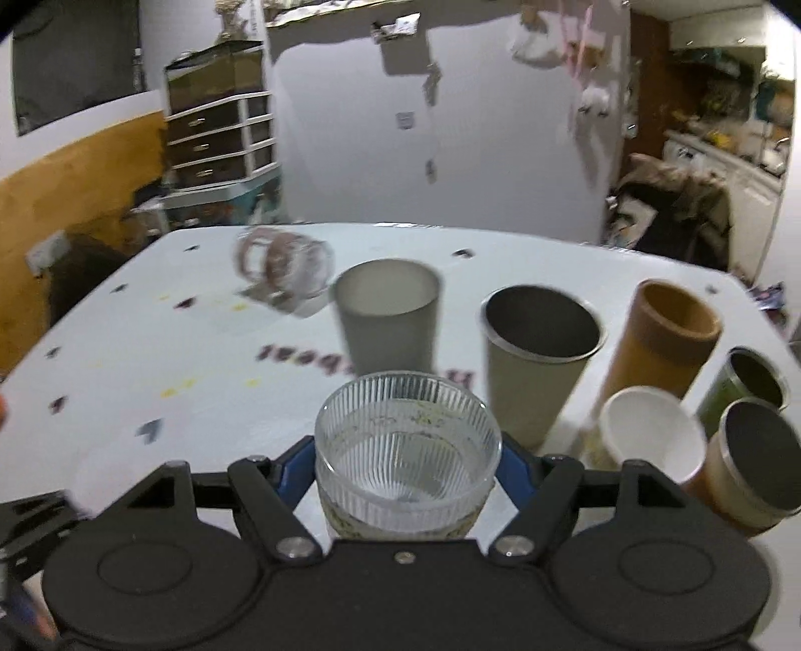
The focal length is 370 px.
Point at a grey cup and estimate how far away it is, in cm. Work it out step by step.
Position in the image: (388, 301)
Edge pixels: (339, 318), (437, 314)
Span in pixels = √((437 − 339)² + (318 − 314)²) = 98 px
Actual span ≈ 6.4 cm
Distance = focal length × actual span / span in pixels = 370 × 6.4 / 98 = 24.2 cm
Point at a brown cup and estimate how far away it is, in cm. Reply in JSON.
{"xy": [671, 333], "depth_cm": 19.5}
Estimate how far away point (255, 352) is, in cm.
38.2
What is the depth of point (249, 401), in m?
0.33
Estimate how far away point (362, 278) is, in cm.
27.0
